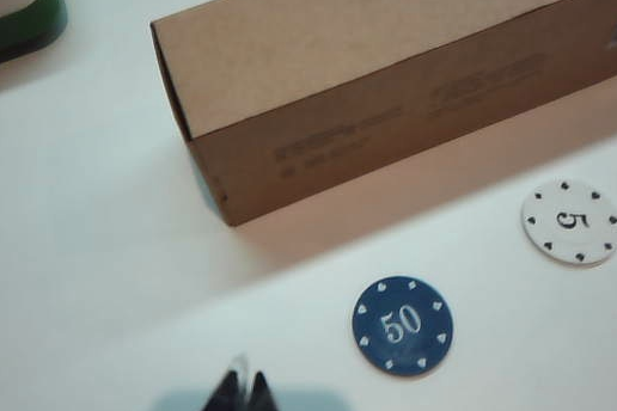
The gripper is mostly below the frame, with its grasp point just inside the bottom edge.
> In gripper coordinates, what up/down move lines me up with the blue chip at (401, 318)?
down by 2.8 in
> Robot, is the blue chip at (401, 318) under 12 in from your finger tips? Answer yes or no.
yes
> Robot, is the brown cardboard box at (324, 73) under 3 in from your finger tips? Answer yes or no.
no
